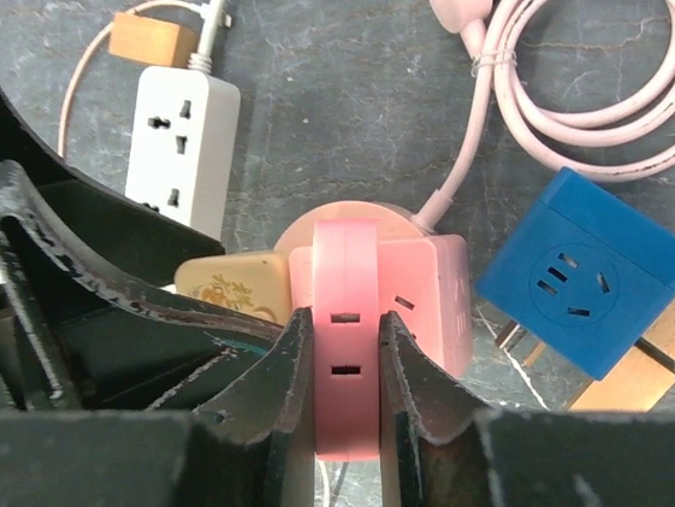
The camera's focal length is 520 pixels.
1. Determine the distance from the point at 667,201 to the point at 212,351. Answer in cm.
20.3 cm
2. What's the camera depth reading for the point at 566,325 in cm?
19.1 cm
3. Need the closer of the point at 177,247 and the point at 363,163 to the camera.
The point at 177,247
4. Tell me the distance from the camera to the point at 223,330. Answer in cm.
16.2 cm
